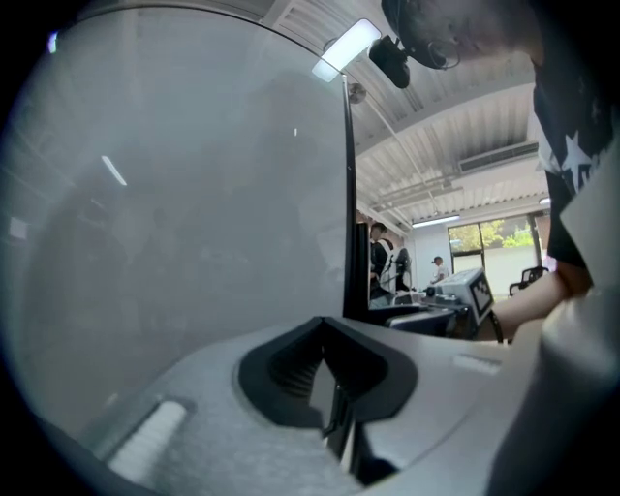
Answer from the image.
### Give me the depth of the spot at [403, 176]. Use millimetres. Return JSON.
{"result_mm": 1908}

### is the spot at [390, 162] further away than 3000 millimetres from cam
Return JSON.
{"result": false}

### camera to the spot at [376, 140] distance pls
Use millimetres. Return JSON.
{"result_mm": 1309}

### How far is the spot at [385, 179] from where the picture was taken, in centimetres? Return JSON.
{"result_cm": 203.3}

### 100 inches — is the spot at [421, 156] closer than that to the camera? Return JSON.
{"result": true}

